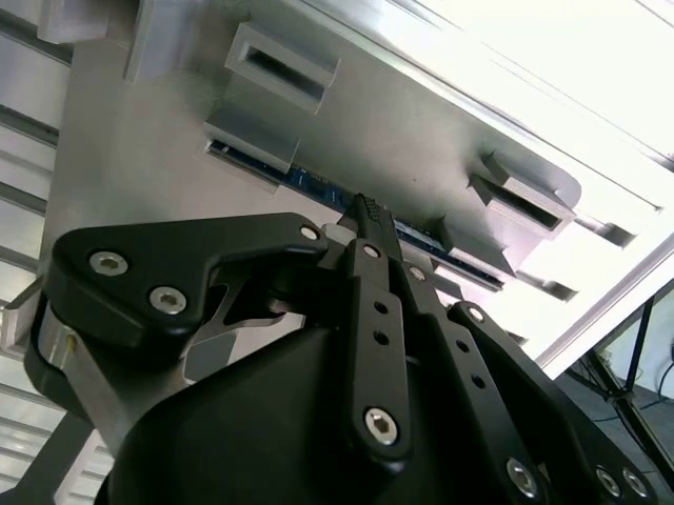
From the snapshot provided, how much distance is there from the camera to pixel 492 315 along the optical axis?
0.229 m

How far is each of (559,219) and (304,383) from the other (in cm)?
13.7

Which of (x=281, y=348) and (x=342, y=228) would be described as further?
(x=342, y=228)

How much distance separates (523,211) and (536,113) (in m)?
0.043

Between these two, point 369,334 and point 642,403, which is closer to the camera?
point 369,334

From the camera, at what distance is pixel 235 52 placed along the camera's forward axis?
136mm

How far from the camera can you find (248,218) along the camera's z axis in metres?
0.111

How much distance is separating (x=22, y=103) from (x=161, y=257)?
0.499 feet

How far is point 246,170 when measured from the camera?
6.24 inches

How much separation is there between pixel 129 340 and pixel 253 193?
4.97 inches

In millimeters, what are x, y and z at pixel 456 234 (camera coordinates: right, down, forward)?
(54, -7, 186)

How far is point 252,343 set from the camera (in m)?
0.244

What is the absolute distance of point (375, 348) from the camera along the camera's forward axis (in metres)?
0.081

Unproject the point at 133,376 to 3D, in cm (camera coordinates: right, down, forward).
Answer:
(-3.5, 2.2, 7.2)

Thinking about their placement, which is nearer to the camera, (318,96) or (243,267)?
(243,267)

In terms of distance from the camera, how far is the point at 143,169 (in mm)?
186

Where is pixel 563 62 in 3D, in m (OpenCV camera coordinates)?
(0.089, -0.073, 0.161)

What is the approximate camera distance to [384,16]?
15.5 centimetres

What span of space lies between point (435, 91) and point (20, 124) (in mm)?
182

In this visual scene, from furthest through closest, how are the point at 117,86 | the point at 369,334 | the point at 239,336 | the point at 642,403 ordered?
the point at 642,403
the point at 239,336
the point at 117,86
the point at 369,334

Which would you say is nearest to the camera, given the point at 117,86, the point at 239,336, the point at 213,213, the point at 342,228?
the point at 342,228

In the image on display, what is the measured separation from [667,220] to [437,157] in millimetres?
118

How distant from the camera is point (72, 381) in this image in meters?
0.077
